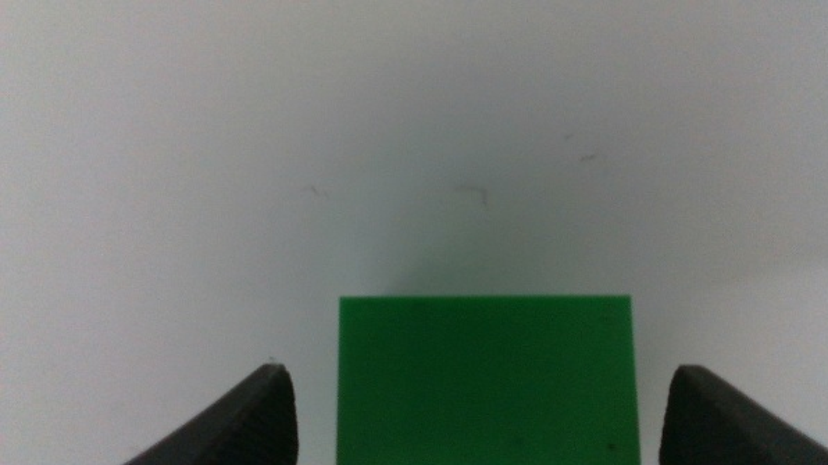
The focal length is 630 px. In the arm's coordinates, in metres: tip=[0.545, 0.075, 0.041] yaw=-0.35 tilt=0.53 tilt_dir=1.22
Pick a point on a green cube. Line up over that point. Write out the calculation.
Green cube: at (489, 386)
Going straight down, the gripper lands at: (479, 415)
Offset right in the image ≈ 0.002 m
Offset up in the image ≈ 0.006 m
Image right, in the arm's axes = (cos(yaw), sin(yaw)) = (cos(-0.35), sin(-0.35)) = (0.939, -0.343)
Image up, in the arm's axes = (-sin(yaw), cos(yaw)) = (0.343, 0.939)
Move = offset right × image right + offset up × image up = 0.002 × (0.939, -0.343) + 0.006 × (0.343, 0.939) = (0.004, 0.005) m
Goal = tip + move = (0.545, 0.075) + (0.004, 0.005) = (0.549, 0.080) m
Length of the move = √(0.004² + 0.005²) = 0.006 m
Lined up already (within 0.02 m)? 0.006 < 0.02, so yes
